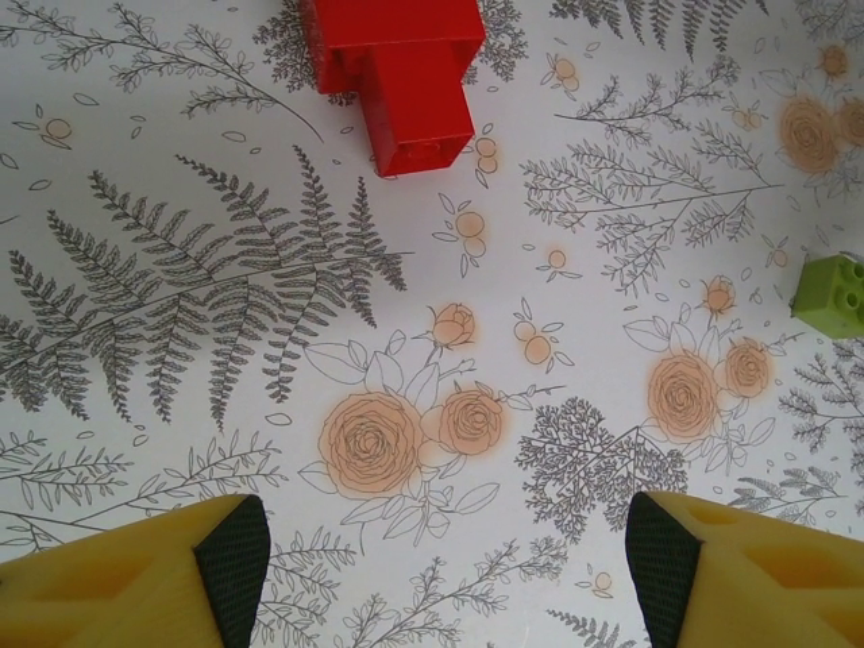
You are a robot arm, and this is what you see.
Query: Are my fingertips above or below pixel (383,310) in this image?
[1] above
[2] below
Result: 2
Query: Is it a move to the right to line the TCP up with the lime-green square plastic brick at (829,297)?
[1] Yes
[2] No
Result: 1
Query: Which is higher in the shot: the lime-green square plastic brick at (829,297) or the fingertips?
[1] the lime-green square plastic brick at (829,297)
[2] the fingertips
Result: 1
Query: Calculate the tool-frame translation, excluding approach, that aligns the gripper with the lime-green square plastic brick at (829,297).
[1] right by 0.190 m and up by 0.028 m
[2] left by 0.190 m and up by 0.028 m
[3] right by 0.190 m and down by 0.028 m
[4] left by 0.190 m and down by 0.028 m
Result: 3
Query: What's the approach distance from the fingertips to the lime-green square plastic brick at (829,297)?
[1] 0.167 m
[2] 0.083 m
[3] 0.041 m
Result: 1
